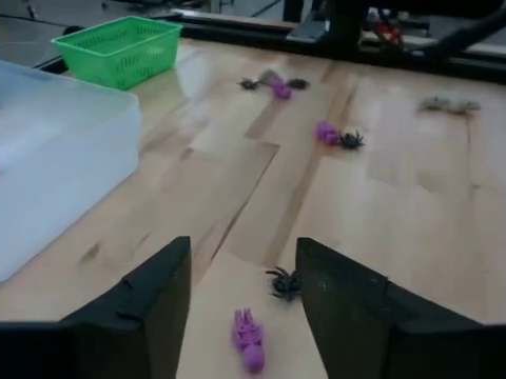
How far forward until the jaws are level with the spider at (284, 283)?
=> 0.097 m.
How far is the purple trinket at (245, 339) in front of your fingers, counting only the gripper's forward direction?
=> 0.054 m.
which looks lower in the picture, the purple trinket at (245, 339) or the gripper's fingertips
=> The purple trinket at (245, 339).
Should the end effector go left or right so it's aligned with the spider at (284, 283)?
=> Right.
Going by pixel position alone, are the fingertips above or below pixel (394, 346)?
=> Above.
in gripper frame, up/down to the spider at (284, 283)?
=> Down 0.079 m.
